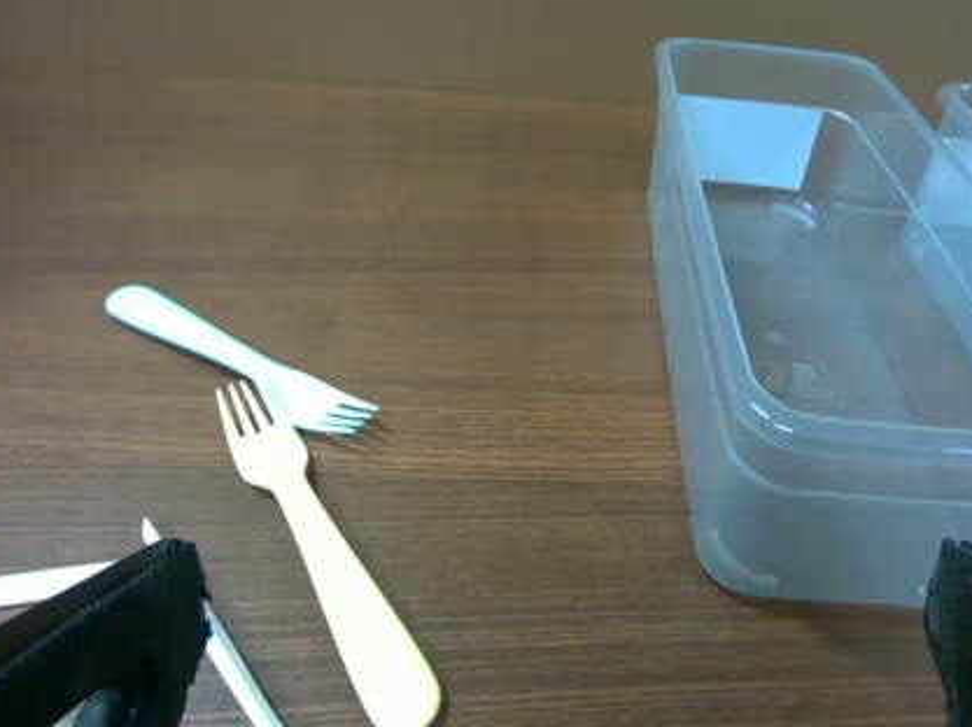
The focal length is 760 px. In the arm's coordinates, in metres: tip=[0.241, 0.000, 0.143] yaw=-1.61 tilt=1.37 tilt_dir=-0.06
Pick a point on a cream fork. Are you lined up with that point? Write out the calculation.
Cream fork: pixel (385, 660)
Where the gripper would land if lowered straight down: below the picture
Offset right in the picture ~ -0.044 m
Offset up in the picture ~ 0.066 m
Picture right, in the arm's axes = (cos(yaw), sin(yaw)) = (cos(-1.61), sin(-1.61)) = (-0.039, -0.999)
Picture up, in the arm's axes = (-sin(yaw), cos(yaw)) = (0.999, -0.039)
Move = offset right * picture right + offset up * picture up = -0.044 * (-0.039, -0.999) + 0.066 * (0.999, -0.039) = (0.068, 0.041) m
Goal = tip + move = (0.241, 0.000) + (0.068, 0.041) = (0.309, 0.041) m
Length of the move = sqrt(0.068**2 + 0.041**2) = 0.079 m
Lined up (within 0.02 m)? 0.079 >= 0.02, so no
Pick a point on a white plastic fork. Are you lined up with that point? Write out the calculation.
White plastic fork: pixel (322, 411)
Where the gripper would land if lowered straight down: below the picture
Offset right in the picture ~ -0.090 m
Offset up in the picture ~ 0.171 m
Picture right, in the arm's axes = (cos(yaw), sin(yaw)) = (cos(-1.61), sin(-1.61)) = (-0.039, -0.999)
Picture up, in the arm's axes = (-sin(yaw), cos(yaw)) = (0.999, -0.039)
Move = offset right * picture right + offset up * picture up = -0.090 * (-0.039, -0.999) + 0.171 * (0.999, -0.039) = (0.174, 0.083) m
Goal = tip + move = (0.241, 0.000) + (0.174, 0.083) = (0.415, 0.083) m
Length of the move = sqrt(0.174**2 + 0.083**2) = 0.193 m
Lined up (within 0.02 m)? 0.193 >= 0.02, so no
